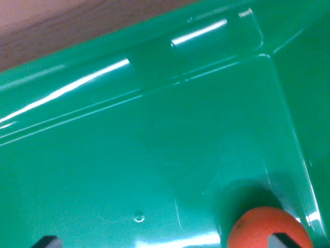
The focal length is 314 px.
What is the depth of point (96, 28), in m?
0.308
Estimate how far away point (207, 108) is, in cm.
30.9
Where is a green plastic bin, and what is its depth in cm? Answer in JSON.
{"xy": [154, 155], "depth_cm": 31.4}
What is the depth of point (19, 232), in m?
0.323
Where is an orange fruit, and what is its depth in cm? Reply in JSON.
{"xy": [260, 228], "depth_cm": 26.8}
